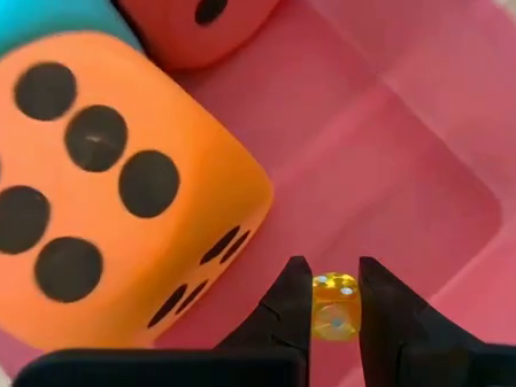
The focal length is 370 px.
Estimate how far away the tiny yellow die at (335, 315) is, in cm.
9.4
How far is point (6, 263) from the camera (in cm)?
9.4
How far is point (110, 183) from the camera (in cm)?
9.4
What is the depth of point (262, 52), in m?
0.19
